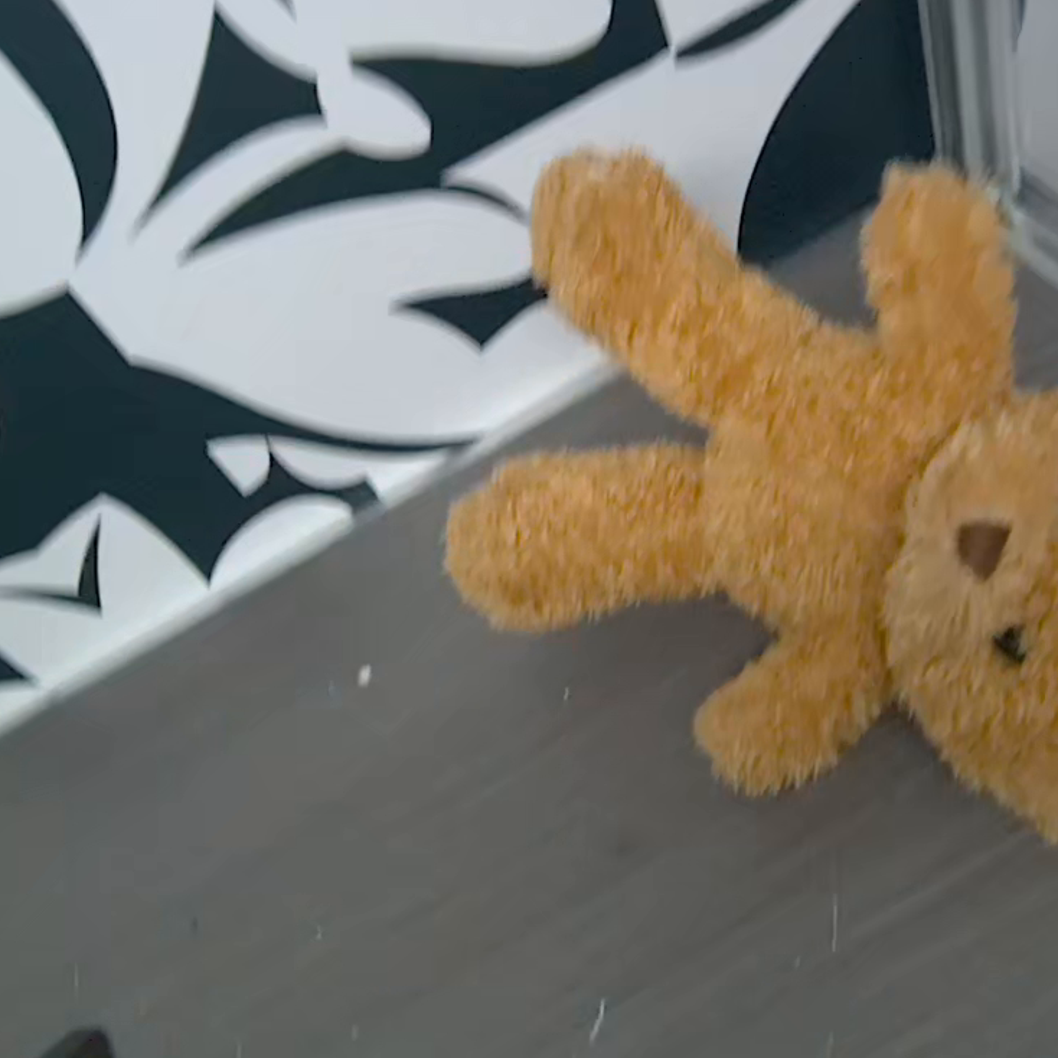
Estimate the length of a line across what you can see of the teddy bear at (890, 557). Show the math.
Actual size ~ 19.5 cm
Edges: (836, 762), (986, 198)
Size in pixels = sqrt((986 - 836)**2 + (762 - 198)**2) = 584 px
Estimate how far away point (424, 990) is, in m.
0.38
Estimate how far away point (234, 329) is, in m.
0.53
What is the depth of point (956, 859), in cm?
33.4
